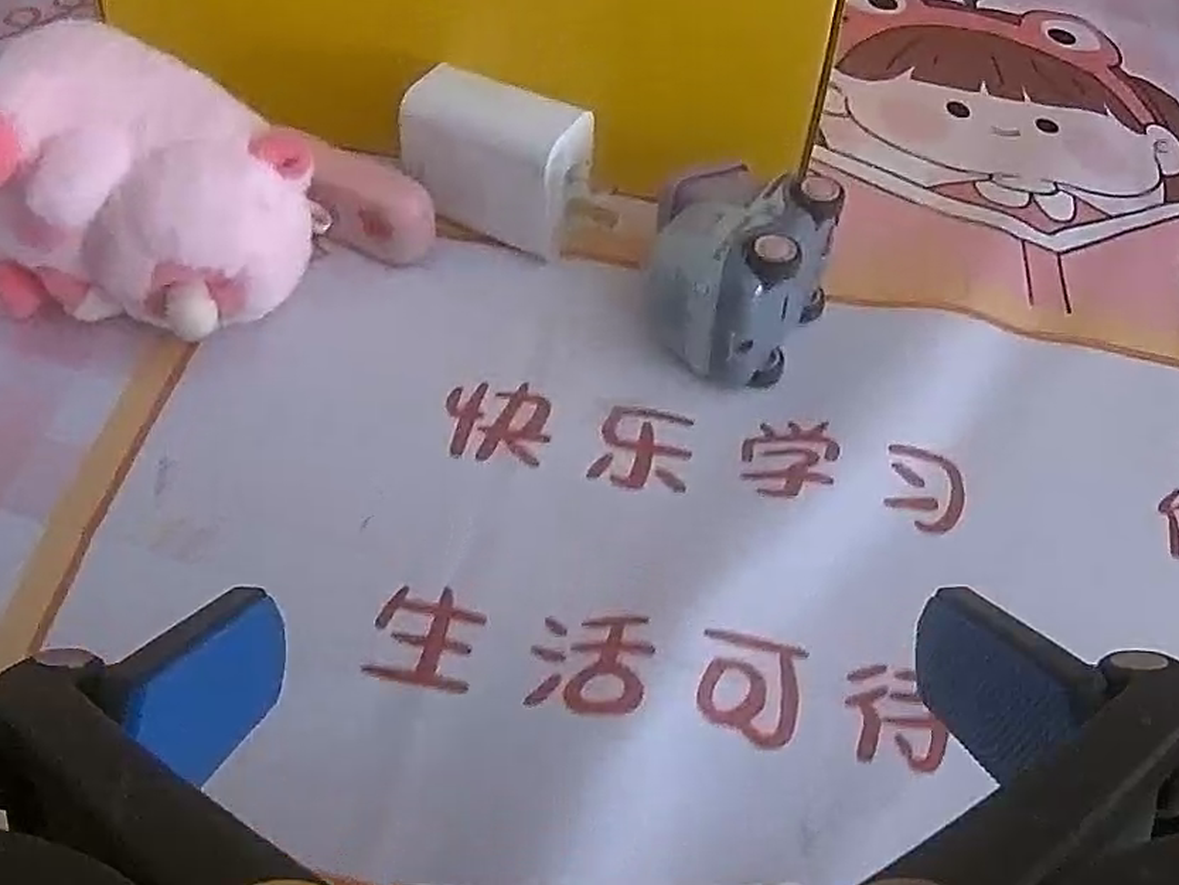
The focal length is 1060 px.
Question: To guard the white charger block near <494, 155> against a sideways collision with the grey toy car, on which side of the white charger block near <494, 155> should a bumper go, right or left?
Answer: right

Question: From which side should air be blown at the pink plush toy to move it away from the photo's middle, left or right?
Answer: right

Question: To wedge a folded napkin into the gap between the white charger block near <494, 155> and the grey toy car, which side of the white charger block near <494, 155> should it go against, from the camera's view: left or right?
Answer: right

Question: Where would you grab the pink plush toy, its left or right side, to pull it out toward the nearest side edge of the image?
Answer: left

